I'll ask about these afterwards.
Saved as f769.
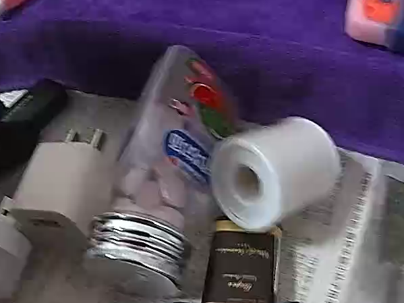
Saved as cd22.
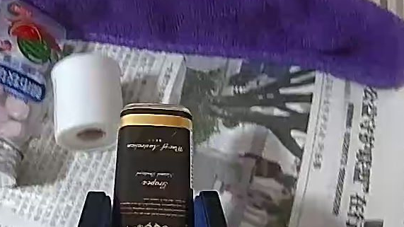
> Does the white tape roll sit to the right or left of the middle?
left
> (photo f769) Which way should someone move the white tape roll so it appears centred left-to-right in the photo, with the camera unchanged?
left
